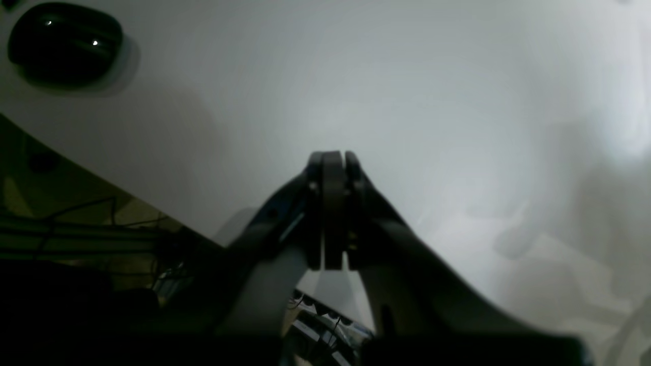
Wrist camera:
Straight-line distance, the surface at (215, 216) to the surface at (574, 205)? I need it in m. approx 0.257 metres
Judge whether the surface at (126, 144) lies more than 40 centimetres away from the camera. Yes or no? no
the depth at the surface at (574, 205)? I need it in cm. 19.4 centimetres or so.
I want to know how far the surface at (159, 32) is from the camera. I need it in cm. It's roughly 24.8 centimetres from the lens.
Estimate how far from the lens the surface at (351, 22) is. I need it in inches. 9.5 inches from the camera.
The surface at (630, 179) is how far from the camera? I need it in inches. About 7.8 inches.
